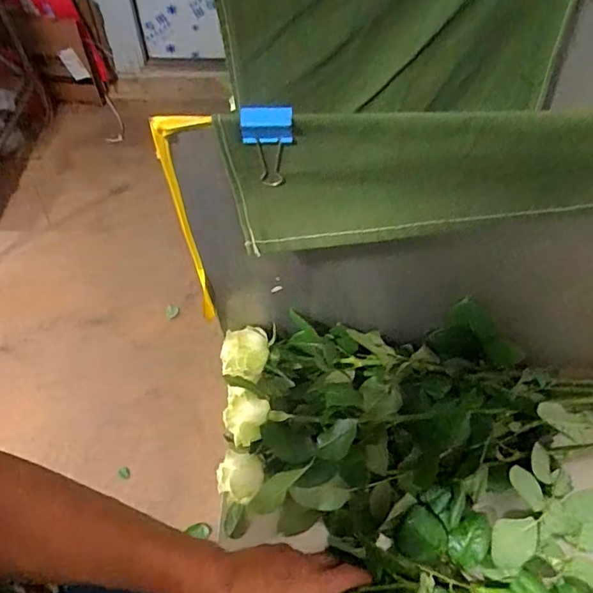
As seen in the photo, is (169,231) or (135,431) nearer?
(135,431)

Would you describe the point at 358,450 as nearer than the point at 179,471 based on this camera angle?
Yes

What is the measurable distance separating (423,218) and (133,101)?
5.935 ft

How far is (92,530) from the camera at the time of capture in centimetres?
37.7

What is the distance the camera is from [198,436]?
1.32 m

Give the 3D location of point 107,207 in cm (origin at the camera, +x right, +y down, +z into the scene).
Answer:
(-62.7, -29.5, 166.2)

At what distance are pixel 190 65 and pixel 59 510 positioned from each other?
191.3 cm

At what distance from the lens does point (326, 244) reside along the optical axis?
38.0 cm

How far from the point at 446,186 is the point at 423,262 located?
0.341 feet

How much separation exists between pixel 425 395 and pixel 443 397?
0.79 inches

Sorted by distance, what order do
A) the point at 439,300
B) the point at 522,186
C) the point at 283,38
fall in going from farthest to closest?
the point at 283,38
the point at 439,300
the point at 522,186

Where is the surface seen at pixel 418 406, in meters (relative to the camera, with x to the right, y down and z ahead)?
(0.134, 0.121, 0.553)

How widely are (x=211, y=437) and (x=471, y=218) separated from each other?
1.11 m

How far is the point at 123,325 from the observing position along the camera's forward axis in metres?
1.46

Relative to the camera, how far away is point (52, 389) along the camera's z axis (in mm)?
1355

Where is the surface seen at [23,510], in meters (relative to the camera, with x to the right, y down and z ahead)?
(-0.194, 0.152, 0.357)

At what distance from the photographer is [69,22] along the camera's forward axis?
1495 mm

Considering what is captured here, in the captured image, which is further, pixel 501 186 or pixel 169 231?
pixel 169 231

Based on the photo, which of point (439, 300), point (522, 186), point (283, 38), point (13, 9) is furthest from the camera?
point (13, 9)

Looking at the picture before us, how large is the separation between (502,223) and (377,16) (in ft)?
1.07

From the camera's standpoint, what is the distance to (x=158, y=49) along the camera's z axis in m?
1.77

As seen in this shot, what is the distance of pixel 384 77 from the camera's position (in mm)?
640

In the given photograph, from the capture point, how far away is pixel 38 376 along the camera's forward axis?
137.0 cm
